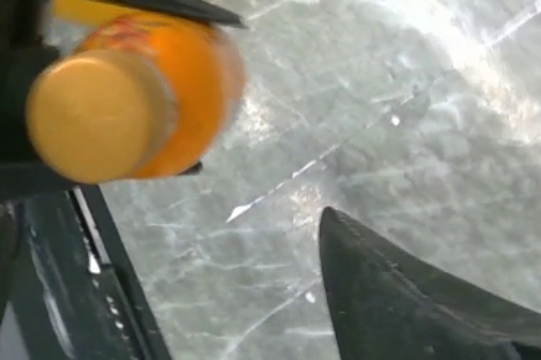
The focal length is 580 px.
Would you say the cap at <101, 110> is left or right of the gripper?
left

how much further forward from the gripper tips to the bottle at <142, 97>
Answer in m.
0.04 metres

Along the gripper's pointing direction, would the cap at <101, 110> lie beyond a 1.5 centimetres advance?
yes

